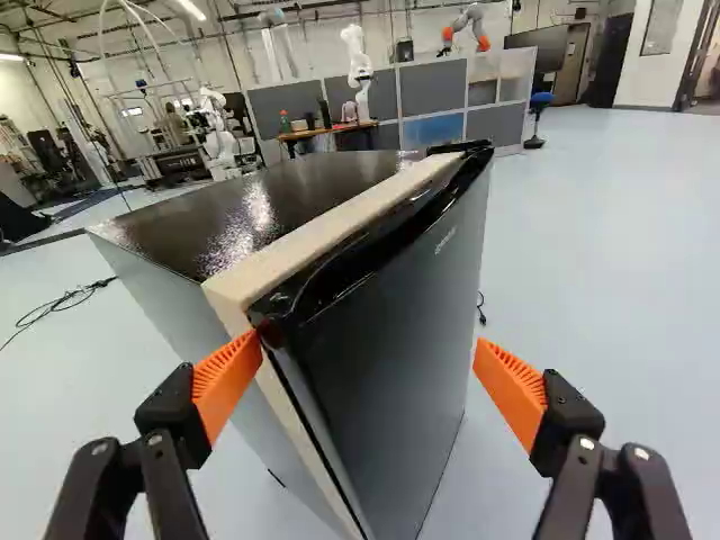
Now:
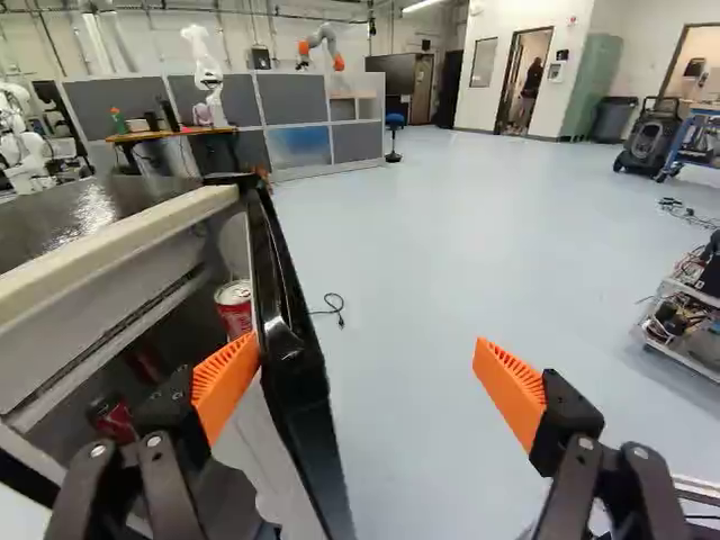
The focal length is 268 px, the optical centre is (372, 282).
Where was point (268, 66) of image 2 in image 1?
[411, 58]
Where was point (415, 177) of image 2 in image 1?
[564, 164]
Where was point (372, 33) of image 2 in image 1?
[516, 8]
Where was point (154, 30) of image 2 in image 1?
[307, 42]
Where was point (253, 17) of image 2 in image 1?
[392, 14]
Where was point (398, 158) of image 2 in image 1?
[540, 143]
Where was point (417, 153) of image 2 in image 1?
[565, 137]
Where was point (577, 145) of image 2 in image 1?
out of view
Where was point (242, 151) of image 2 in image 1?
[379, 145]
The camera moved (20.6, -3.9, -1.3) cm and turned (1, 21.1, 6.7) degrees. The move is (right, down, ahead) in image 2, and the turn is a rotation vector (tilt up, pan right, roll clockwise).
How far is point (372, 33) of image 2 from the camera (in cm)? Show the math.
Match in image 1: (516, 8)
Lens distortion: too large to triangulate
Estimated depth ≈ 694.8 cm
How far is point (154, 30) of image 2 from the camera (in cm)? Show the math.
Match in image 1: (307, 42)
Lens distortion: too large to triangulate
Estimated depth ≈ 529.5 cm
